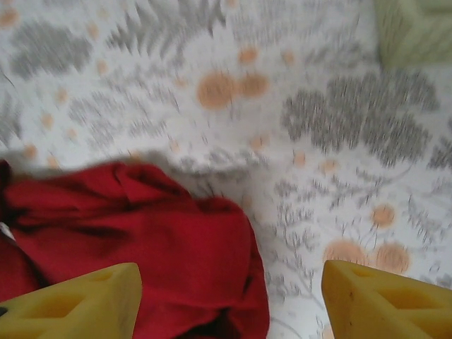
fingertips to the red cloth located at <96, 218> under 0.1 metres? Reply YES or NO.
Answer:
NO
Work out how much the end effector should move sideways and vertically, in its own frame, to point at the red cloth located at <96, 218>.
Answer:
0.117 metres left; 0.071 metres down
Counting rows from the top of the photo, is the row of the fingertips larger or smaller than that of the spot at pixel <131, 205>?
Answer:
larger
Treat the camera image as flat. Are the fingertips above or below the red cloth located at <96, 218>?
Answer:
below
